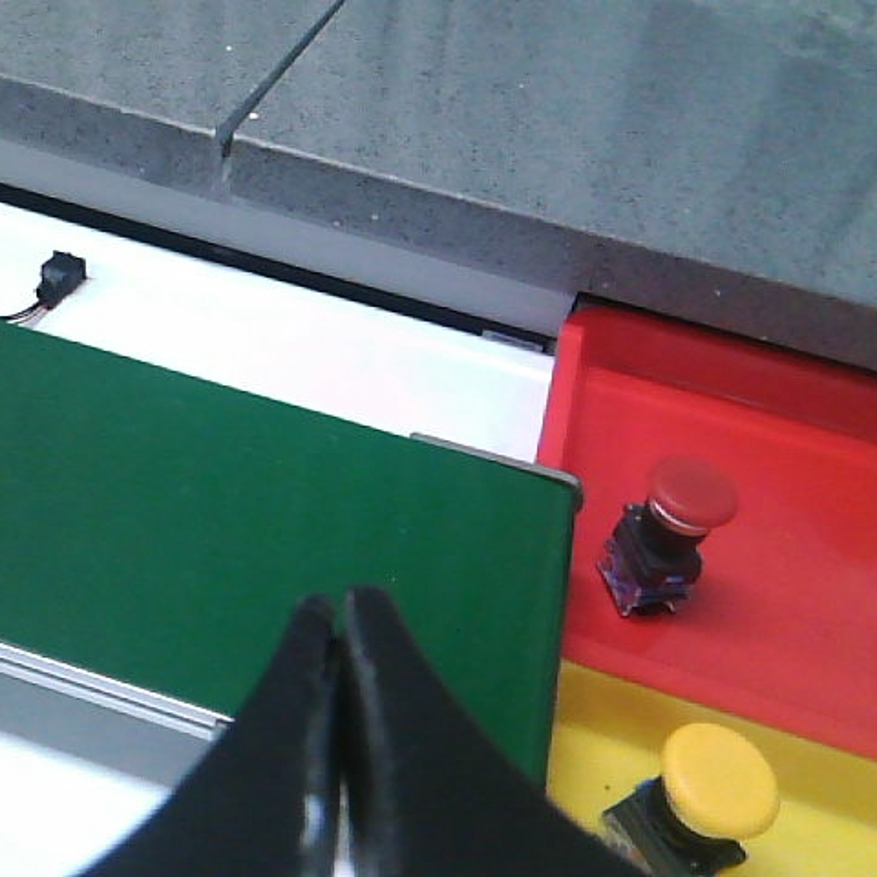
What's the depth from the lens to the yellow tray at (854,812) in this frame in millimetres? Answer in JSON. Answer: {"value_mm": 368}
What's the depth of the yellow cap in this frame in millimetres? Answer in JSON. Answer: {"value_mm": 296}
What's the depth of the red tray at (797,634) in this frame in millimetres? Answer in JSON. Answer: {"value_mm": 432}
